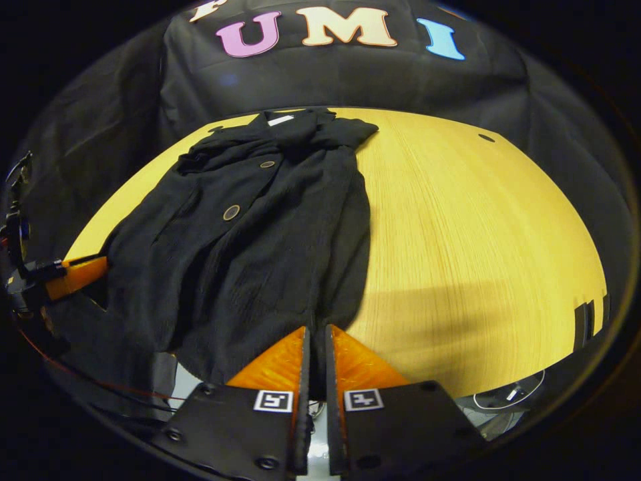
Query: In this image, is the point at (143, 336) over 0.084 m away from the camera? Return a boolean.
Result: true
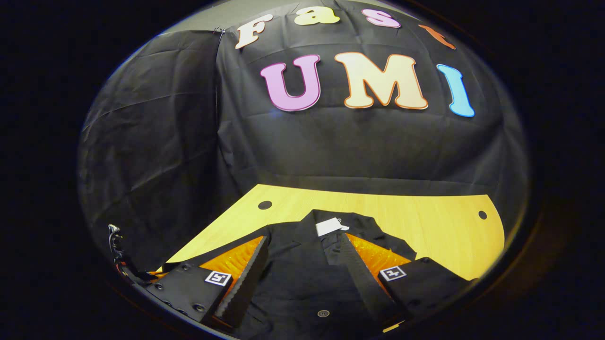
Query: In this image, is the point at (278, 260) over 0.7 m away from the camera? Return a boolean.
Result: false
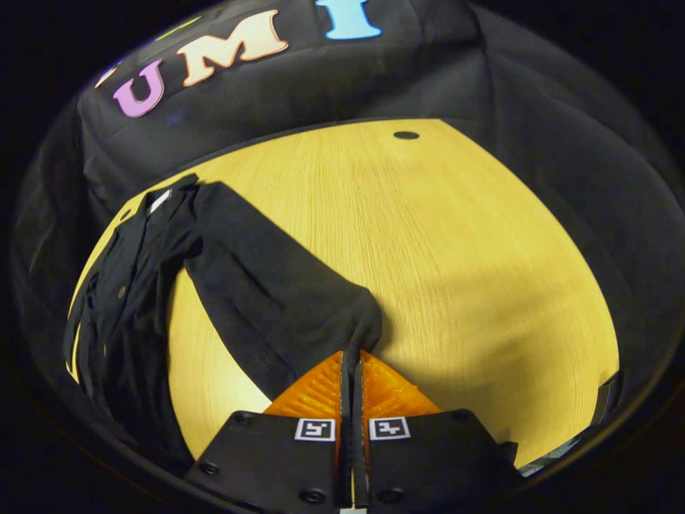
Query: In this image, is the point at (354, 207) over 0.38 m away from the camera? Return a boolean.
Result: false
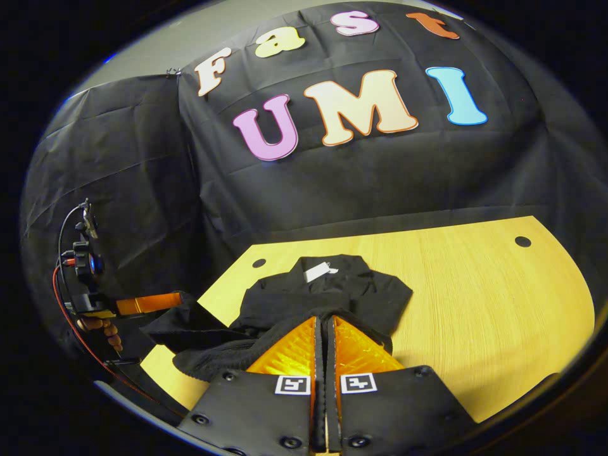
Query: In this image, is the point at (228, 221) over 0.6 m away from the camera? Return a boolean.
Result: true
